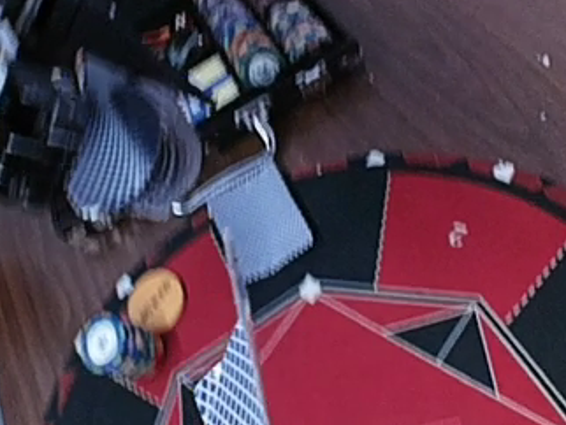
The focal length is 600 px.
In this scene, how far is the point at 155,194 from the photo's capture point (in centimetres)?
23.1

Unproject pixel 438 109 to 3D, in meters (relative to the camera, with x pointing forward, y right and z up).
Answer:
(0.437, 0.117, 0.078)

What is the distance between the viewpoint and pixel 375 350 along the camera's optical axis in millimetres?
362

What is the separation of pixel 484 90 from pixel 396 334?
199 mm

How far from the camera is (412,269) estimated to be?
0.380 m

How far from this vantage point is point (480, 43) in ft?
1.490

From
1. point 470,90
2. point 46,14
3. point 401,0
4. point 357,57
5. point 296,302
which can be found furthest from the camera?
point 401,0

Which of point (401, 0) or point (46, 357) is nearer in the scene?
point (46, 357)

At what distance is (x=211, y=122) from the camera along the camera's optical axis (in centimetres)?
46.9

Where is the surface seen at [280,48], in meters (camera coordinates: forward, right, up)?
(0.486, -0.002, 0.137)

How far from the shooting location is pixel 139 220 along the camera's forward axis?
493mm

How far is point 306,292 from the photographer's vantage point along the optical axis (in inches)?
15.76

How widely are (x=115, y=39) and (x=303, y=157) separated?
250 mm

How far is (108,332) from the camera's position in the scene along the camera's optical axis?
0.396 meters

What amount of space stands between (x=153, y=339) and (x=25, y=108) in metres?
0.276

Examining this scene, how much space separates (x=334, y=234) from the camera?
1.360ft

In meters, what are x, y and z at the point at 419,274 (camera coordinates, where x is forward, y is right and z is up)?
(0.376, 0.087, -0.040)

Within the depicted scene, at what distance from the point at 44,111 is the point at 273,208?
0.941ft

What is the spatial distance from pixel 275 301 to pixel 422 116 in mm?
176

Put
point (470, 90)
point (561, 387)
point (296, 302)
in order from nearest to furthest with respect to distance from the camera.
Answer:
1. point (561, 387)
2. point (296, 302)
3. point (470, 90)

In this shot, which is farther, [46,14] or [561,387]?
[561,387]

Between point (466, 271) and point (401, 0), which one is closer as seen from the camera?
point (466, 271)

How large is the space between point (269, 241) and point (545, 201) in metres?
0.194
